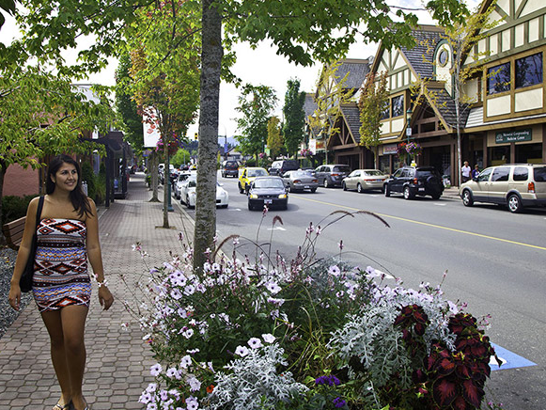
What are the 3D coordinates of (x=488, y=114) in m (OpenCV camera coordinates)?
(12.04, -5.11, 28.34)

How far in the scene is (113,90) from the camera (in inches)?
321

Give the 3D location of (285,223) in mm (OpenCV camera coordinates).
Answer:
(381, 588, 15946)

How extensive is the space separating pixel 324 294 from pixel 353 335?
87 centimetres

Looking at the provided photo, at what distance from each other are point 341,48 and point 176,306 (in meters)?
4.65

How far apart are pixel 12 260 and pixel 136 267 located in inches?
89.3

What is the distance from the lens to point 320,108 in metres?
53.4

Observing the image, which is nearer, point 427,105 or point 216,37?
point 216,37

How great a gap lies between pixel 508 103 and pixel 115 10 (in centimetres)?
2599

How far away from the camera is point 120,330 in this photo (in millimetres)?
5388

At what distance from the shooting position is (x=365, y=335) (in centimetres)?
291

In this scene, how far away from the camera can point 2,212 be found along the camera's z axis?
11556 millimetres

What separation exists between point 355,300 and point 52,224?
230 cm

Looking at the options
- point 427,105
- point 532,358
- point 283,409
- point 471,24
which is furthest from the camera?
point 427,105

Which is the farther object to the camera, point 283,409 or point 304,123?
point 304,123

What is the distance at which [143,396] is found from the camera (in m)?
2.82

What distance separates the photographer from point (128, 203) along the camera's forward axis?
24.7 metres

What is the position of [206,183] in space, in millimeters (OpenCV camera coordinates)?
(-741, -235, 5374)

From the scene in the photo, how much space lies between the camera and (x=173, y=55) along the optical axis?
7555 mm

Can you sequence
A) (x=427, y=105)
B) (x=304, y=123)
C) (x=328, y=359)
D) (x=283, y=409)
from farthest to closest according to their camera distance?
(x=304, y=123), (x=427, y=105), (x=328, y=359), (x=283, y=409)

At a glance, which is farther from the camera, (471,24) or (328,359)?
(471,24)

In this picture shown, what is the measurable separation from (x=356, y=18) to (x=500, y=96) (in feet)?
81.9

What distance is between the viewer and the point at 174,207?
23.2 meters
